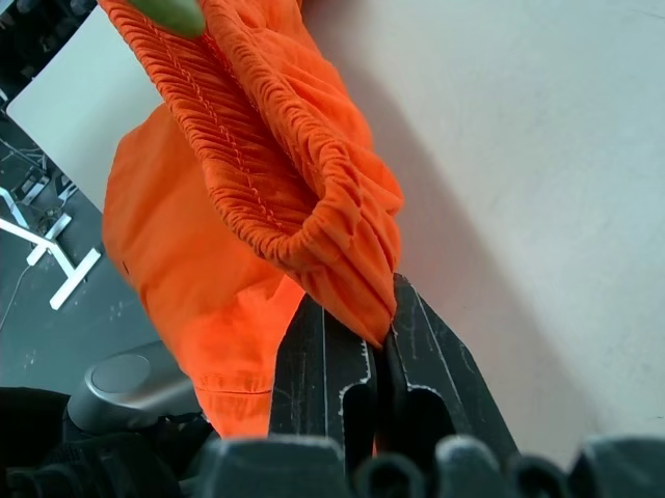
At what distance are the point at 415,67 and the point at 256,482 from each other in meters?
0.264

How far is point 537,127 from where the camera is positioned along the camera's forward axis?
0.666 feet

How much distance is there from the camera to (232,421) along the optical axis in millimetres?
165

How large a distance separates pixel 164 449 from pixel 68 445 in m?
0.096

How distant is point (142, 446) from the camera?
0.372m

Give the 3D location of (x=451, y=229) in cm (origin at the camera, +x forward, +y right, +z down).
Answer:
(20.0, 6.0, -0.9)

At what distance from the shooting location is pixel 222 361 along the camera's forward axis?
7.10 inches

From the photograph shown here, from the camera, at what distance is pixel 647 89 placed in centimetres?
18.7

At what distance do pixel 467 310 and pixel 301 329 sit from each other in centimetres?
13.2

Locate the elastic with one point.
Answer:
(281, 177)

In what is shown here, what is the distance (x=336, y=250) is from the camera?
6.2 cm

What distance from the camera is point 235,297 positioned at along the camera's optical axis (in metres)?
0.195

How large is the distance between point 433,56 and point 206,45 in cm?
19.9

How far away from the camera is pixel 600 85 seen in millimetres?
198

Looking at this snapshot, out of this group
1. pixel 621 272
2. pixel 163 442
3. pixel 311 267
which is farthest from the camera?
pixel 163 442

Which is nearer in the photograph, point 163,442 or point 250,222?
point 250,222

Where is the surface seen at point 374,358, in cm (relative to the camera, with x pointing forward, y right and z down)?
(6.5, 0.7, 1.8)

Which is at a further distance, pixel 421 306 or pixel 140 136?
pixel 140 136
